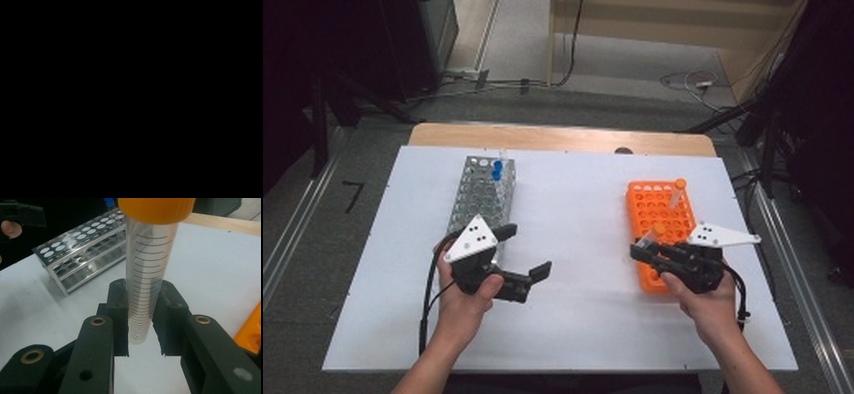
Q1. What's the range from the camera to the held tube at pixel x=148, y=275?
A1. Approx. 7.3cm

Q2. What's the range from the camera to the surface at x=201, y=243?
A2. Approx. 36.9cm

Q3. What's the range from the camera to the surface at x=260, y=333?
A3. Approx. 16.0cm

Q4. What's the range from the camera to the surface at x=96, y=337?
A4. Approx. 6.3cm

